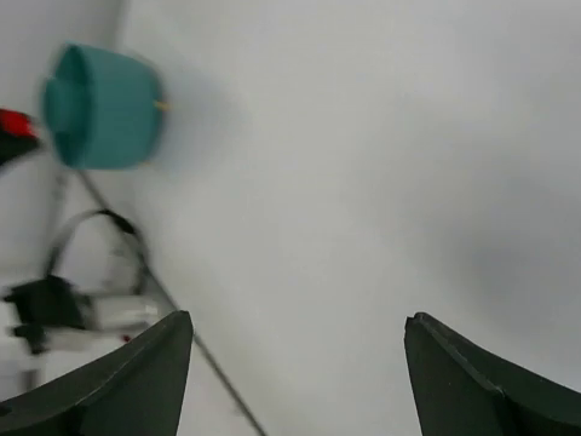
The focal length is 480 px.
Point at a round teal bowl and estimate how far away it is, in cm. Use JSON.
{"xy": [102, 101], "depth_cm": 52.9}
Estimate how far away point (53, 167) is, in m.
0.84
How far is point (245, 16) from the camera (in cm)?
48.2
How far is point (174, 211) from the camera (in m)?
0.60
